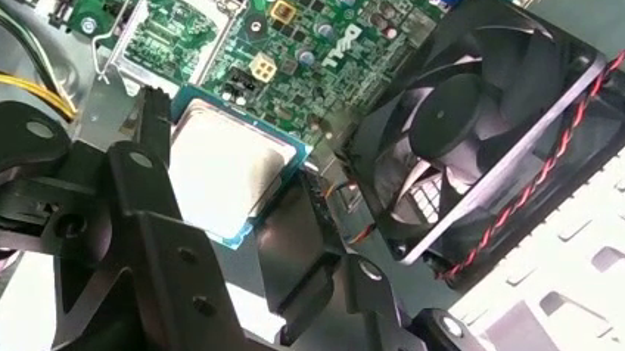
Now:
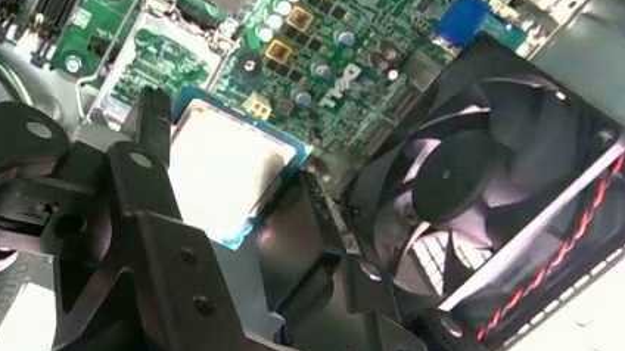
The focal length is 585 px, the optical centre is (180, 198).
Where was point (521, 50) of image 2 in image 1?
[512, 6]
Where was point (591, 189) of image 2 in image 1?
[571, 110]
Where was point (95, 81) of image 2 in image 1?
[109, 40]
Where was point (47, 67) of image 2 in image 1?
[64, 28]
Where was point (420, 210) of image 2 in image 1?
[417, 150]
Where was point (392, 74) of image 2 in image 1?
[391, 33]
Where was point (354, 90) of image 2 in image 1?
[355, 50]
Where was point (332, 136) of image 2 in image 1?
[334, 95]
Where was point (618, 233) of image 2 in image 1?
[597, 154]
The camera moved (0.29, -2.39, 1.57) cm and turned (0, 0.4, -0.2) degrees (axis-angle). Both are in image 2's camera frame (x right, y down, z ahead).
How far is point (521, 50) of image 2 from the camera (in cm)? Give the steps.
In image 1: (512, 6)
Lens distortion: small
Without the rotation = (512, 6) rotated by (0, -0.4, 0.2) degrees = (507, 8)
Disparity in y = 8 - 50 = -42 px
Pixels from centre = 8 - 198 = -190 px
Depth = (focal length · move down - pixels from centre · move ahead) / disparity = (585 · (-2.39) - (-190) · 1.57) / (-42) = (-1398.15 - (-298.3)) / (-42) = -1099.85 / (-42) = 26.2 cm
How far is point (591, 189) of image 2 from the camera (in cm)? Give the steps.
In image 1: (571, 110)
Lens distortion: too large to triangulate
Estimated depth ≈ 16.4 cm
